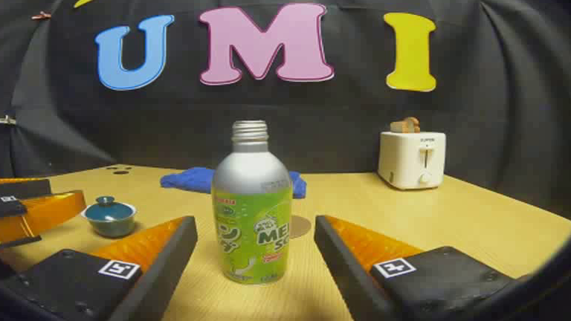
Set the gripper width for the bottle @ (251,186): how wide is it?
6.3cm
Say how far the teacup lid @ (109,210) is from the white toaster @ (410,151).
58.0cm
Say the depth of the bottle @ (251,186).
16.8cm
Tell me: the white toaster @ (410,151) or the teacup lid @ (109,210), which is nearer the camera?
The teacup lid
